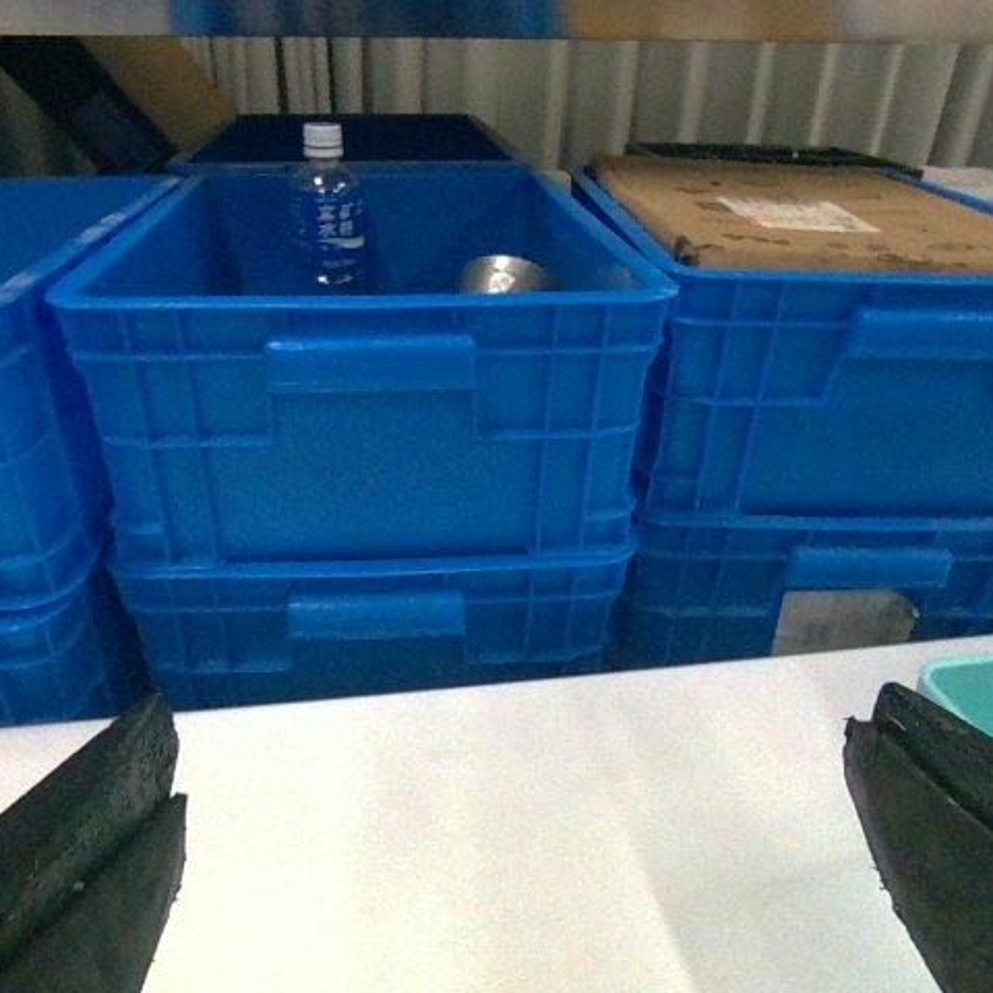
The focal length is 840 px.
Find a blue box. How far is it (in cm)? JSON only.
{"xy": [420, 418], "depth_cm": 44.0}
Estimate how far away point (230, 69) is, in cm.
164.0
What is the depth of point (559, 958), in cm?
33.5
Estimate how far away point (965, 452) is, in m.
0.517
